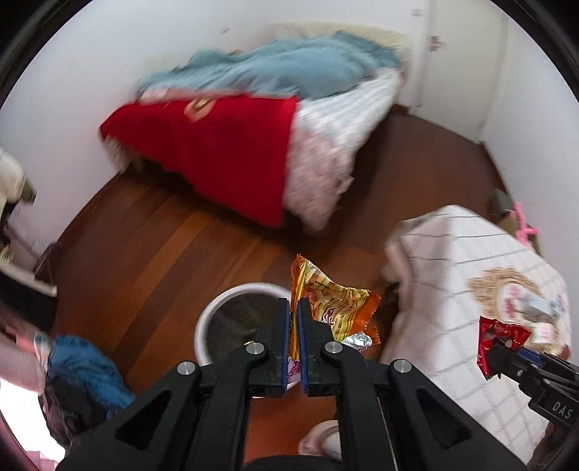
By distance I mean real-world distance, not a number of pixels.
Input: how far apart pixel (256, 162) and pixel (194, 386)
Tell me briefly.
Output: 67.3cm
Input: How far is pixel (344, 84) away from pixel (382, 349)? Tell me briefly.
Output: Close to 97.7cm.
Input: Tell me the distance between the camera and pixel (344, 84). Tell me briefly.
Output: Pixel (344, 84) sits about 68.6cm away.
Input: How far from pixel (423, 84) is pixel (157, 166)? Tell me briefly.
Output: Straight line: 256.4cm.
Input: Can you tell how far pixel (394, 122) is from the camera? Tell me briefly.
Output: Looks like 167.2cm.
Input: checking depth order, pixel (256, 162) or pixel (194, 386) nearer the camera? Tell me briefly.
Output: It's pixel (194, 386).
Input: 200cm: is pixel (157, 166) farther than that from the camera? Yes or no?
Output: No.
